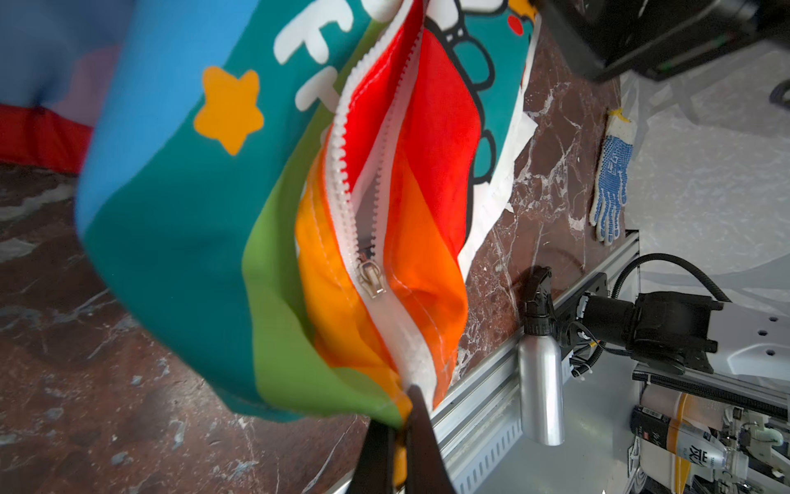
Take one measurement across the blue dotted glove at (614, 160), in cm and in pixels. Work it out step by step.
Real span ≈ 21.7 cm
Edge pixels: (602, 241), (622, 114)
Span in pixels = √((622 - 602)² + (241 - 114)²) = 129 px
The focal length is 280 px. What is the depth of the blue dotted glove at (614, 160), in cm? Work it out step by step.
Distance from the camera = focal length × real span / span in pixels = 280 × 21.7 / 129 = 47.1 cm
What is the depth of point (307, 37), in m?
0.139
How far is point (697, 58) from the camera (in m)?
0.120
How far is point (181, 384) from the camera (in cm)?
16.0
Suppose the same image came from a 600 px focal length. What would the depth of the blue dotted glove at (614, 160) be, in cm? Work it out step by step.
Distance from the camera = focal length × real span / span in pixels = 600 × 21.7 / 129 = 100.9 cm
